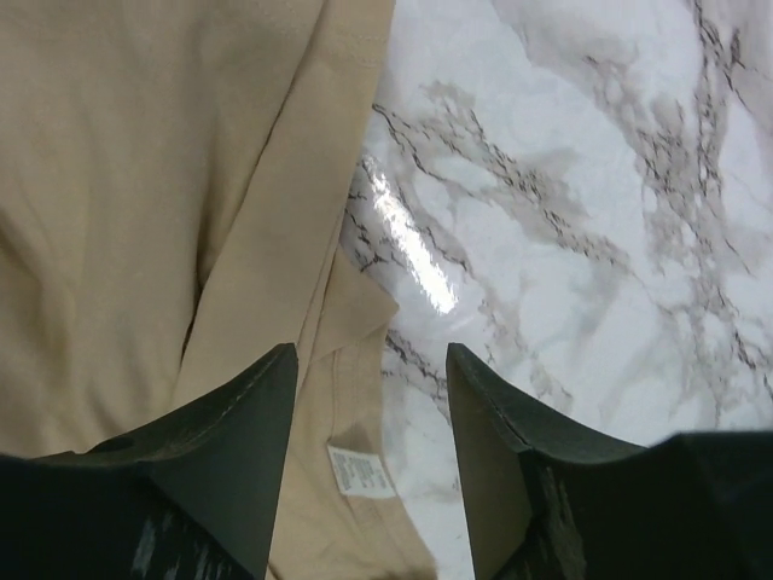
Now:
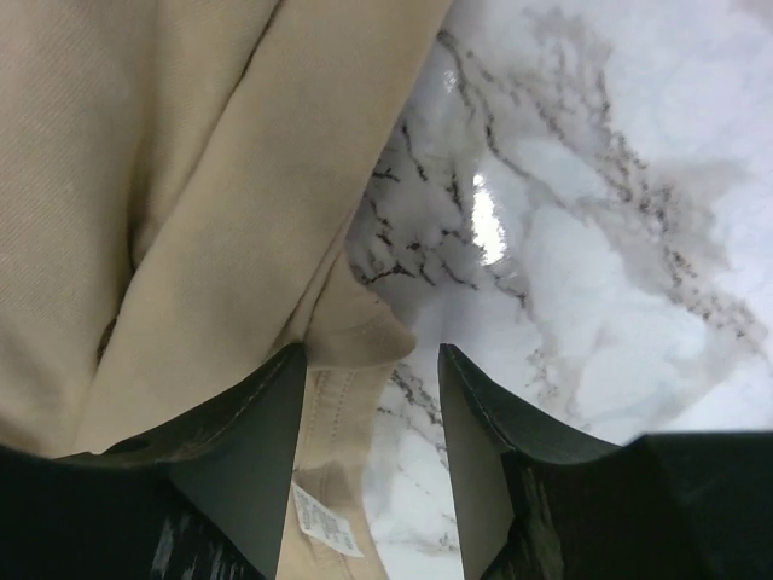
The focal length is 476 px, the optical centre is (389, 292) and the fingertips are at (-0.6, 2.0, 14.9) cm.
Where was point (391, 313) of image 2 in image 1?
[379, 290]
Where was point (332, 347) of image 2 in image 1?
[342, 325]
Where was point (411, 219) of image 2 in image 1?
[378, 222]
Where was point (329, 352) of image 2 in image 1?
[340, 329]
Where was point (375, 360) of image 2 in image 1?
[372, 330]
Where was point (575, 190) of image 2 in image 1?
[477, 183]
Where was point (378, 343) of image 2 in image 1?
[373, 316]
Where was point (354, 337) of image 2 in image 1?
[356, 314]
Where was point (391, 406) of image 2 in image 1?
[392, 368]
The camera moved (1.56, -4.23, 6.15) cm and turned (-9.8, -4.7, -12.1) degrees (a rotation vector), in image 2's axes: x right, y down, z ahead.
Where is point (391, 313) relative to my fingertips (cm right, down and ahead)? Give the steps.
Match in image 1: (379, 290)
Lens distortion: small
Corrected for the turn = (379, 290) rotated by (9.8, 4.7, 12.1) degrees = (427, 210)
Parallax in y = 210 - 313 = -103 px
Pixels from centre = 210 - 292 = -82 px
Depth = (focal length * move down - pixels from centre * move ahead) / parallax = (476 * (-4.23) - (-82) * 6.15) / (-103) = (-2013.48 - (-504.3)) / (-103) = -1509.18 / (-103) = 14.7 cm
Right of the camera = (x - centre x) * depth / focal length = (391 - 389) * 14.7 / 476 = 0.1 cm
Down from the camera = (y - centre y) * depth / focal length = (313 - 292) * 14.7 / 476 = 0.6 cm
Offset = (right, down, depth) - fingertips = (0.1, 0.6, 14.7) - (-0.6, 2.0, 14.9) = (0.7, -1.4, -0.2) cm
Between the fingers? maybe
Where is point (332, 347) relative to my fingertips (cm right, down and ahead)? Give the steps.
Match in image 1: (342, 325)
Lens distortion: small
Corrected for the turn = (342, 325) rotated by (9.8, 4.7, 12.1) degrees = (384, 237)
Parallax in y = 237 - 347 = -110 px
Pixels from centre = 237 - 292 = -55 px
Depth = (focal length * move down - pixels from centre * move ahead) / parallax = (476 * (-4.23) - (-55) * 6.15) / (-110) = (-2013.48 - (-338.25)) / (-110) = -1675.23 / (-110) = 15.2 cm
Right of the camera = (x - centre x) * depth / focal length = (332 - 389) * 15.2 / 476 = -1.8 cm
Down from the camera = (y - centre y) * depth / focal length = (347 - 292) * 15.2 / 476 = 1.8 cm
Offset = (right, down, depth) - fingertips = (-1.8, 1.8, 15.2) - (-0.6, 2.0, 14.9) = (-1.2, -0.2, 0.3) cm
Between the fingers? yes
